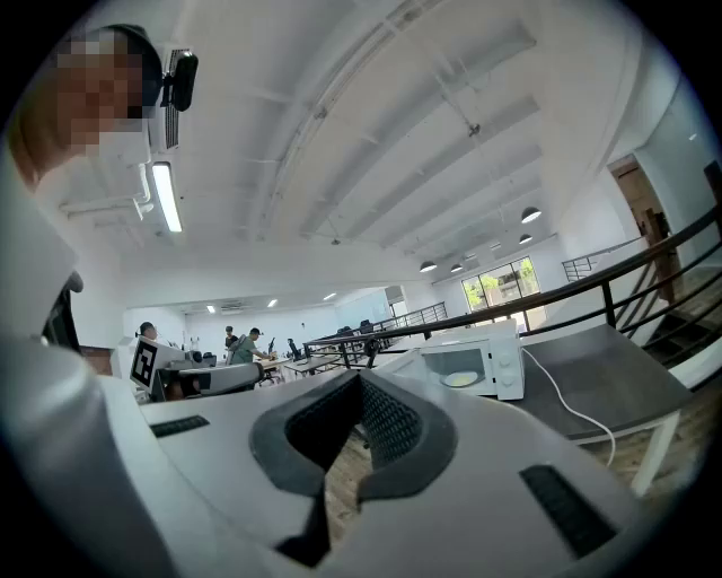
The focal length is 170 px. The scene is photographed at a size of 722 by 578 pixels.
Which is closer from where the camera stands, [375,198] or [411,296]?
[375,198]

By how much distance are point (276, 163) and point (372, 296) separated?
194.48 inches

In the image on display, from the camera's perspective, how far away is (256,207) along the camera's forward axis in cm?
275.8

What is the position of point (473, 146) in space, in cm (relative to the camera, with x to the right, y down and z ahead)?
(218.9, -276.6, 236.6)

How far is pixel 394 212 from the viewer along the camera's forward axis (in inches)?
176.45

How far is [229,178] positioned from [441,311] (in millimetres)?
7466

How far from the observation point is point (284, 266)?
4.030 meters

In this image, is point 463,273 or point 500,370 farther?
point 463,273

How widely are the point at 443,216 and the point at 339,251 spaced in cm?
348.6

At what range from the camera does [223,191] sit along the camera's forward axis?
216.6 cm

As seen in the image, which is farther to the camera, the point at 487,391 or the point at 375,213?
the point at 375,213

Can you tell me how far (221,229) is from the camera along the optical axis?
2.955 metres

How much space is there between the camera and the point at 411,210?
14.863 ft

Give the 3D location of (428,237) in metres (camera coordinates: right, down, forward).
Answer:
(2.502, -1.878, 5.944)

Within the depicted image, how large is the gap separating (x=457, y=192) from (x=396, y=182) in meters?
1.993

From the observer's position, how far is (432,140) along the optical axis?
2.387 meters

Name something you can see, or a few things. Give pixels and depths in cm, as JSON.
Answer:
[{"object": "microwave", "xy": [473, 362], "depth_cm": 72.9}]

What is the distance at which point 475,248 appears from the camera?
6.186 meters
